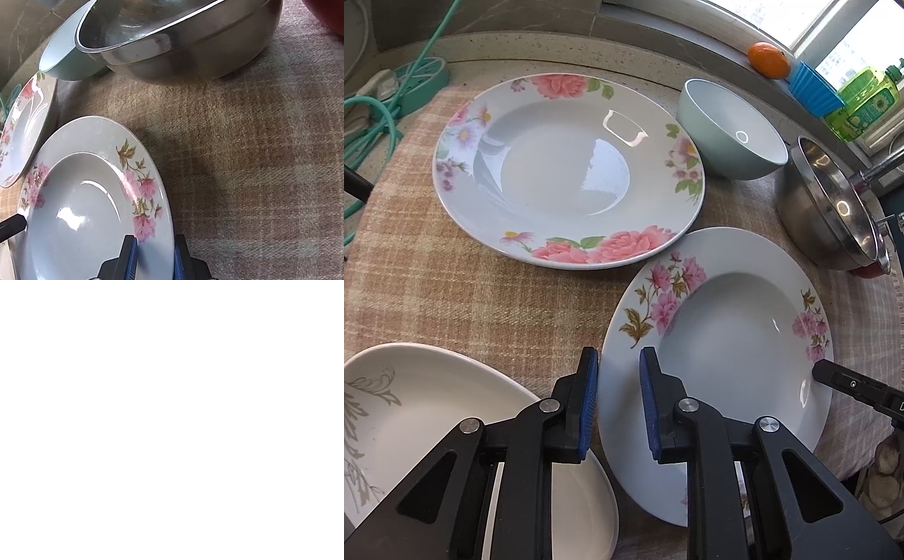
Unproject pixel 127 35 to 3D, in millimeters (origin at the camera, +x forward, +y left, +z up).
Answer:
(159, 33, 83)

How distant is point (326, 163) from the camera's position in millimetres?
102

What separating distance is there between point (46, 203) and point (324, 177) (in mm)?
230

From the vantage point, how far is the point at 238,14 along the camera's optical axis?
83 mm

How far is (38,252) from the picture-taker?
0.575ft

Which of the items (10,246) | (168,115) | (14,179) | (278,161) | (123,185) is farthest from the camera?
(14,179)

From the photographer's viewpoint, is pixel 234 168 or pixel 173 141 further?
pixel 173 141

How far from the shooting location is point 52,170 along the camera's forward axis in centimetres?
18.6

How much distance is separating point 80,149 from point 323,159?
6.69 inches

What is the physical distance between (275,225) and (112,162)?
10.9cm

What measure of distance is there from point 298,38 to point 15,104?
0.389 meters

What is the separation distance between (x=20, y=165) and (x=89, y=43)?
22.5cm

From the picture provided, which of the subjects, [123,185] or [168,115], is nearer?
[123,185]

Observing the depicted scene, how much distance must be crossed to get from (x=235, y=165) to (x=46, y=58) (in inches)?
9.30

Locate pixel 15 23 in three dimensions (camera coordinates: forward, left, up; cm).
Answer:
(34.6, 31.9, 27.4)

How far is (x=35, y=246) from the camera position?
178 millimetres

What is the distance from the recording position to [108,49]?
100 millimetres

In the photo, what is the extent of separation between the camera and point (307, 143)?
110 millimetres

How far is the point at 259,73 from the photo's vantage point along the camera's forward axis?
13.9cm

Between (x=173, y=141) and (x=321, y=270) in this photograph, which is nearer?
(x=321, y=270)

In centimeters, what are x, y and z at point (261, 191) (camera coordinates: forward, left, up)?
(11.4, -5.0, -2.6)

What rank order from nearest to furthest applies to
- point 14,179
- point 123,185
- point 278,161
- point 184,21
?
point 184,21 → point 278,161 → point 123,185 → point 14,179

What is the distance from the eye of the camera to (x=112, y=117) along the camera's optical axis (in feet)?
0.648
